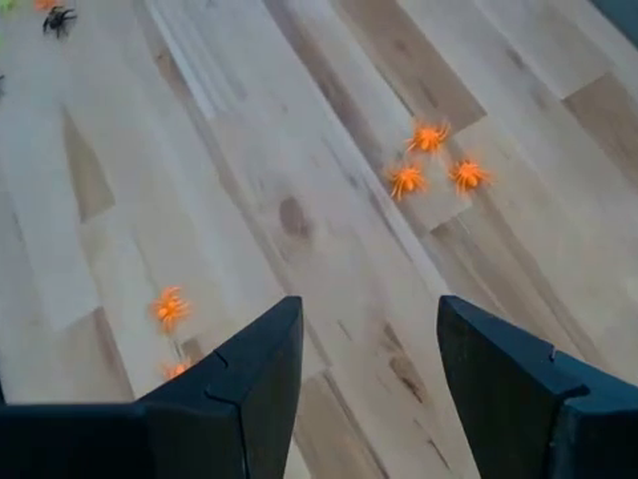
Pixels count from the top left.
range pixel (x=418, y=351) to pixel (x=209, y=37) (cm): 30.1
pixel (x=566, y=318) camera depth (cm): 25.2
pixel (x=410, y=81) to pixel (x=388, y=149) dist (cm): 5.6
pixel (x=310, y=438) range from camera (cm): 26.8
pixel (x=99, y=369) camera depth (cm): 31.1
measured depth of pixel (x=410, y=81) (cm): 31.3
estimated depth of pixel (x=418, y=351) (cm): 26.6
